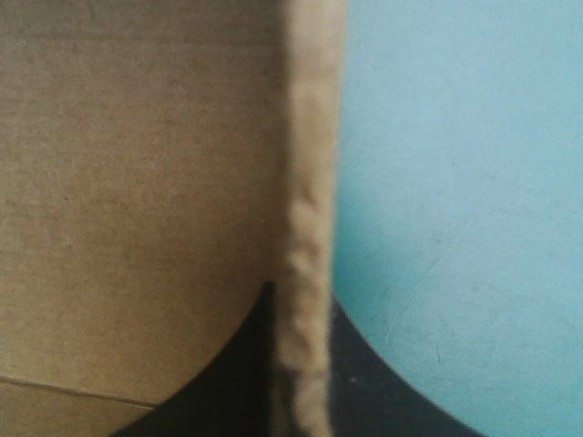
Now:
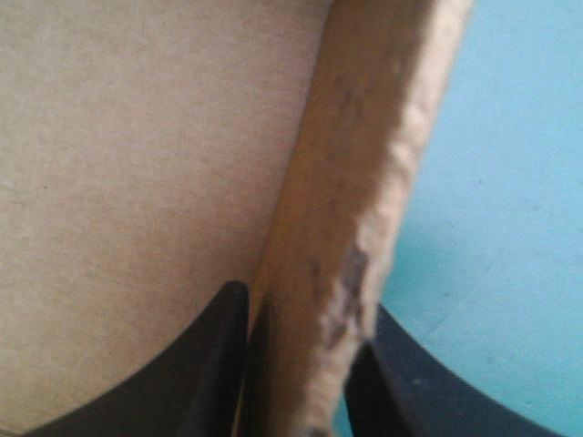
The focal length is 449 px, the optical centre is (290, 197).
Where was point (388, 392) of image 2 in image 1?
on the gripper
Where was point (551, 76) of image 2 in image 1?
[525, 92]
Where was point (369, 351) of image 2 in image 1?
on the gripper
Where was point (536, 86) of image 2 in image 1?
[515, 100]
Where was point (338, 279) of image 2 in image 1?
moved
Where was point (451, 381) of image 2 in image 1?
on the gripper
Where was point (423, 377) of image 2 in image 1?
on the gripper
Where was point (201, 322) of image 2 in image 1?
on the gripper
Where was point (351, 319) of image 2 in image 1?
moved
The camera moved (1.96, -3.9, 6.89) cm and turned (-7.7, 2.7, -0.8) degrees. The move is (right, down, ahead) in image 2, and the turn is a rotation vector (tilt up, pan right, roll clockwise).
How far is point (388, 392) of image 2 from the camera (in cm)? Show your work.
In image 1: it moves with the camera, so can't triangulate
Estimated depth ≈ 7.3 cm
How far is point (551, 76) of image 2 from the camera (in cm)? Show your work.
In image 1: (525, 92)
Lens distortion: small
With the camera's turn undone = (525, 92) rotated by (7.7, -2.7, 0.8) degrees = (509, 33)
Parallax in y = 33 - 76 = -43 px
Pixels from centre = 33 - 197 = -164 px
Depth = (focal length * move down - pixels from centre * move ahead) / parallax = (449 * (-3.9) - (-164) * 6.89) / (-43) = (-1751.1 - (-1129.96)) / (-43) = -621.14 / (-43) = 14.4 cm
